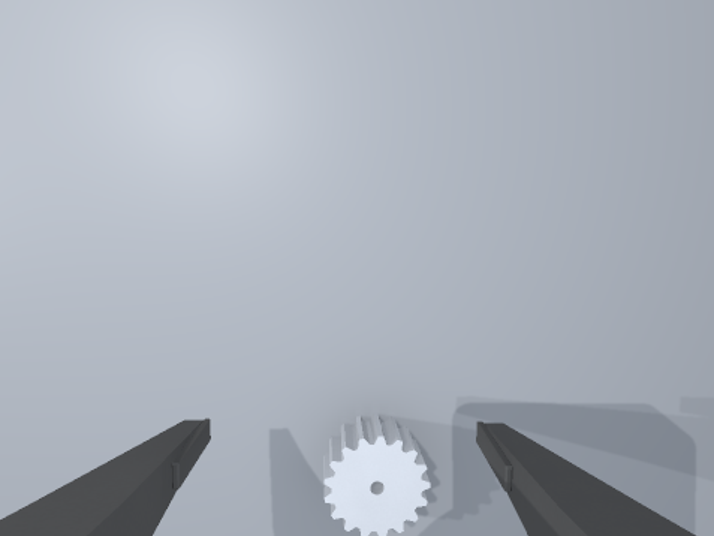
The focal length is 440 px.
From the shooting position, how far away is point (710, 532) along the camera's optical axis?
0.710 feet

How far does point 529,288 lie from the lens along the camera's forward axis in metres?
0.199

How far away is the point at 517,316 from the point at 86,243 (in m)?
0.190

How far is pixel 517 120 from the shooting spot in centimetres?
19.2

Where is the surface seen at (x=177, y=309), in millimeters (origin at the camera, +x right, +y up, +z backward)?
(-78, -18, -191)

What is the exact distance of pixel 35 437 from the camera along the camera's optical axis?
7.57 inches

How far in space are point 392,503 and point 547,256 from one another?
4.88 inches

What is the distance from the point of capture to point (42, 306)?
18.7 cm

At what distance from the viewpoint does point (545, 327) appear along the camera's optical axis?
202 millimetres

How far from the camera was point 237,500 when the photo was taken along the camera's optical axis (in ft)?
0.658

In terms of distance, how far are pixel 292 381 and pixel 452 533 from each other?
0.104 meters

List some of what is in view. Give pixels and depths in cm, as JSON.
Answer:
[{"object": "gear", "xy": [379, 466], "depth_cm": 18.0}]

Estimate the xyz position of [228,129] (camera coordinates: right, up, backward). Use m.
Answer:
(-0.054, 0.058, -0.185)

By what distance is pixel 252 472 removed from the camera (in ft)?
0.655

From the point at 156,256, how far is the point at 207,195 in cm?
3.4
